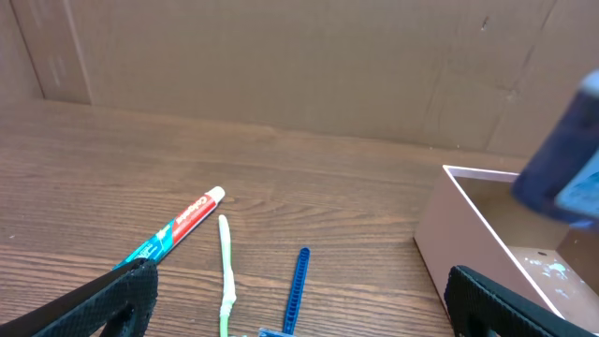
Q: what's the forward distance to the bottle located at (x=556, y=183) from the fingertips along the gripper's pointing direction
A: Approximately 10.0 cm.
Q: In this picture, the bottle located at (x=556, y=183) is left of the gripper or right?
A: I'd say right.
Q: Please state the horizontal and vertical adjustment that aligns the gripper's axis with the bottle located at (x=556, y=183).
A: Go 16.6 cm right and 2.1 cm down.
